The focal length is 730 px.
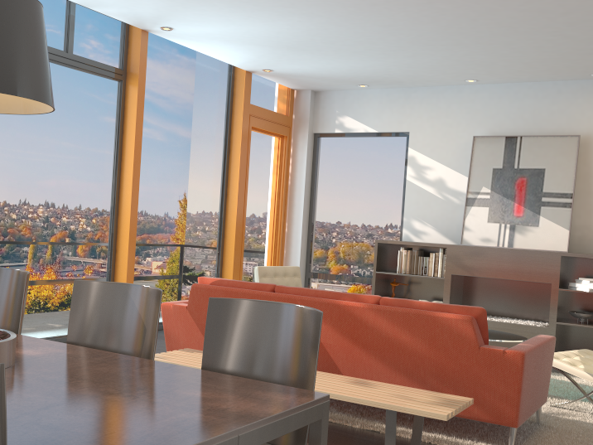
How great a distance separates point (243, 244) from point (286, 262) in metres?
1.12

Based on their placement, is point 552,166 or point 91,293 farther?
point 552,166

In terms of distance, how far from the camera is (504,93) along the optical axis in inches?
356

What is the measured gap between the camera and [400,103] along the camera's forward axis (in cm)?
968

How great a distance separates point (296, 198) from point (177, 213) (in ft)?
7.52

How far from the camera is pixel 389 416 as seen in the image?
3.85 meters

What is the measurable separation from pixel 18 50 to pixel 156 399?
1.17m

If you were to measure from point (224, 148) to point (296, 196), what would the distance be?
1.50m

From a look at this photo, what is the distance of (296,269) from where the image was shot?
7.90m

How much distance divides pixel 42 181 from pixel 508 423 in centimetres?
453

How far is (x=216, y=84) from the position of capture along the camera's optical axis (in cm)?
893

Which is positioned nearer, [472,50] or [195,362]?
[195,362]

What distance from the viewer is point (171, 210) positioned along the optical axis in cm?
828

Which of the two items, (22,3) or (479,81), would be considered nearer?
(22,3)

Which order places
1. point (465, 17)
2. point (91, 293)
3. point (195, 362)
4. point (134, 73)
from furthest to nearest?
point (134, 73)
point (465, 17)
point (195, 362)
point (91, 293)

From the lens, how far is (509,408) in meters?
4.21

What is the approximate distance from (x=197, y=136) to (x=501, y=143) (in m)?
3.61

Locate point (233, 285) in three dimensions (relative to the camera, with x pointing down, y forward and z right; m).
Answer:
(0.44, 5.12, -0.44)

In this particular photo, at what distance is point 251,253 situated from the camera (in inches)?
381

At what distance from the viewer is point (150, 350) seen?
2878 mm

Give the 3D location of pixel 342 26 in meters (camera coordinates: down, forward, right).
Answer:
(-1.83, 6.92, 0.43)

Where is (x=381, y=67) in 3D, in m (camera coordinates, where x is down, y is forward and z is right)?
(-1.78, 8.55, 0.97)

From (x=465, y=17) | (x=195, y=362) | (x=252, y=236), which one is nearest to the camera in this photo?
(x=195, y=362)
